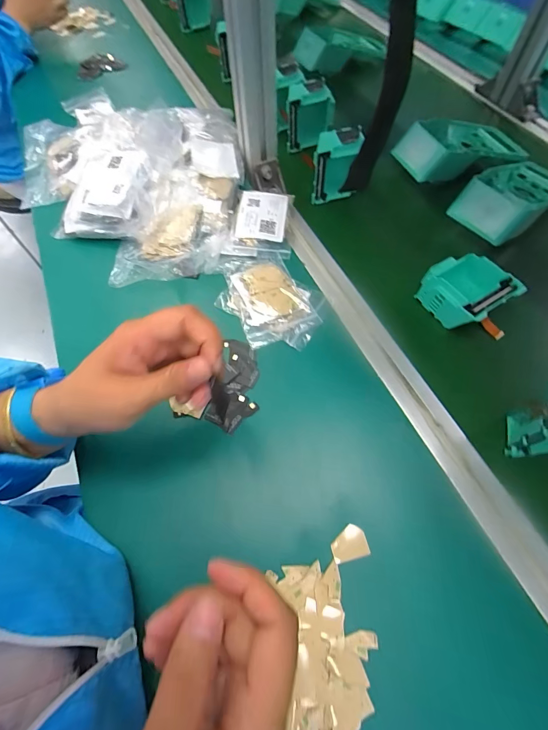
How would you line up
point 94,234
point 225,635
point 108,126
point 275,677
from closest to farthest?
point 275,677 → point 225,635 → point 94,234 → point 108,126

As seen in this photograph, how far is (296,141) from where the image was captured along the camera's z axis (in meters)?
0.538

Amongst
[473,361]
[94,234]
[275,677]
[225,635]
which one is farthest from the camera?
[94,234]

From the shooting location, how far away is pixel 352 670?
243mm

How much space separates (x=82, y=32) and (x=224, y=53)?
1.375 ft

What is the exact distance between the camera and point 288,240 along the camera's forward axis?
1.416ft

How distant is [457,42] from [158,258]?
0.781 meters

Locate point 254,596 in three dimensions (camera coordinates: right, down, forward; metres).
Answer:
(-0.009, 0.109, 0.161)

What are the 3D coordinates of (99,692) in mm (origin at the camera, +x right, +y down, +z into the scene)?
(-90, 168, 176)

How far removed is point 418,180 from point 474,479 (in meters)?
0.392

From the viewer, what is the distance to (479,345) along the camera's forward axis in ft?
1.241

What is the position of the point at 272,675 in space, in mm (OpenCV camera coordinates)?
(-1, 130, 143)

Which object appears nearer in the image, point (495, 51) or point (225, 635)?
point (225, 635)

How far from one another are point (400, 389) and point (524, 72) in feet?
1.827

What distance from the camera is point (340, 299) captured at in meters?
0.395

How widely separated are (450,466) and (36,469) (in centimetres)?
34.7

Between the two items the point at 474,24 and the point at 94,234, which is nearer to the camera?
the point at 94,234

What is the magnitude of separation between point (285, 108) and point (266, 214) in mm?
193

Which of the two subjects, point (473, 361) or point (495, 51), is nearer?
point (473, 361)

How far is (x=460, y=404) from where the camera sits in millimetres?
371

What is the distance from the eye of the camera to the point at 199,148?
1.554 ft

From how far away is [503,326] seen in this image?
1.227 feet

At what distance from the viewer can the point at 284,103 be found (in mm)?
490
